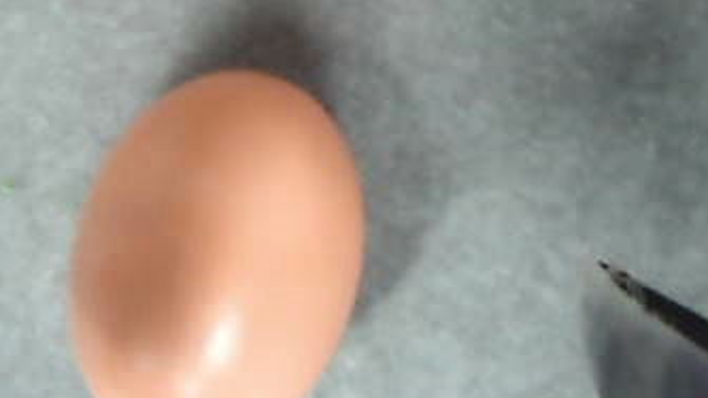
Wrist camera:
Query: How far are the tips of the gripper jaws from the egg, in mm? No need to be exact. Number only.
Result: 12
